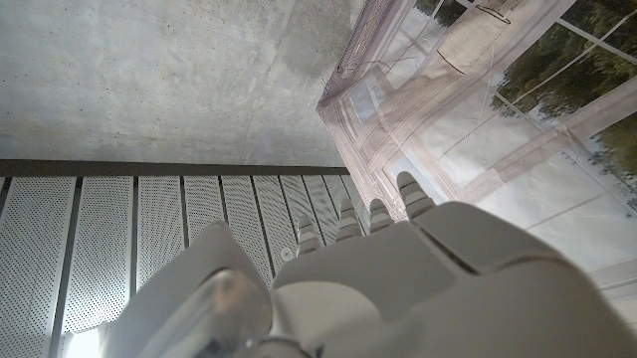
How far are the spot at (93, 282) and the spot at (178, 170) from each other? I need it in centimetres.
56.9 centimetres
The spot at (114, 202) is how far from the camera? I need it in centimetres.
100.0 centimetres
How far is the spot at (146, 231) away from the spot at (114, 202)? I need it in centimetres.
18.7 centimetres
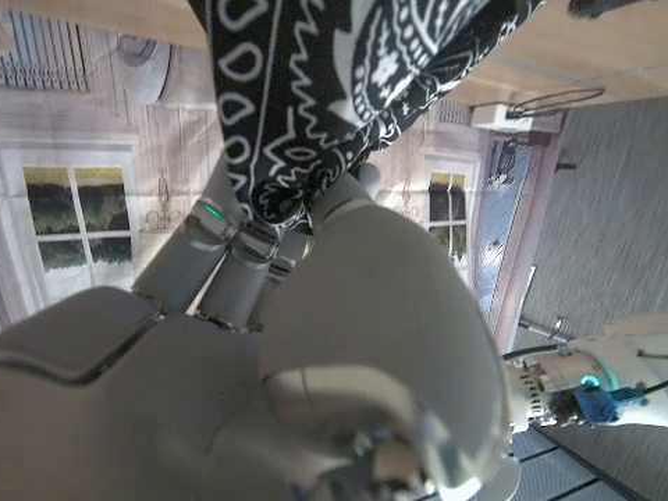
How far are the spot at (440, 132) and the spot at (646, 433) from each other? I need it in centimetres.
166.8 centimetres
The spot at (60, 203) is how far from the camera? I need it in centimetres.
54.2 centimetres
How far is the spot at (468, 141) away from the spot at (60, 203)? I need it in centimetres.
97.6 centimetres
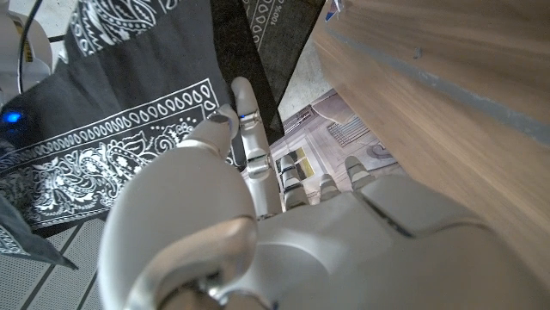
How far are the spot at (491, 93) and the spot at (496, 136) from each other? I need it in centimetres.
4.7 centimetres
The spot at (375, 70) is how far from the camera? I need it in centimetres.
40.3 centimetres
How far is the spot at (86, 289) away from the spot at (408, 98)? I need it in centimetres.
156.6 centimetres
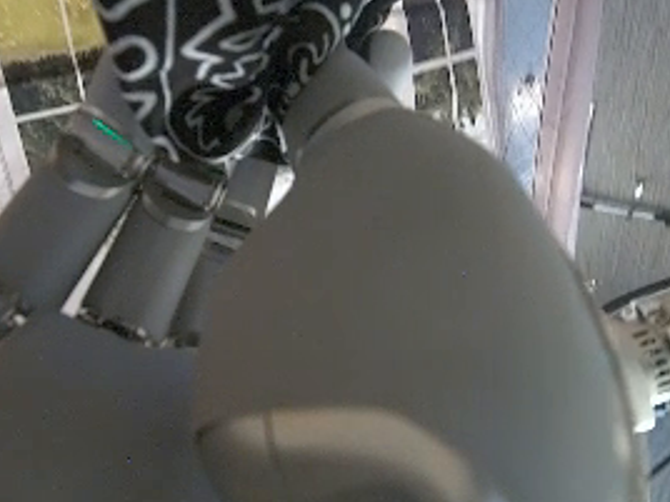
How far are the spot at (638, 241) and the spot at (556, 208) from each other? I need it in centimetres.
96.7 centimetres
The spot at (611, 168) is how far from the camera? I need it in centimetres.
193.5 centimetres
How far is the spot at (611, 168) away from the spot at (641, 280)? I need it in centimetres.
36.6 centimetres
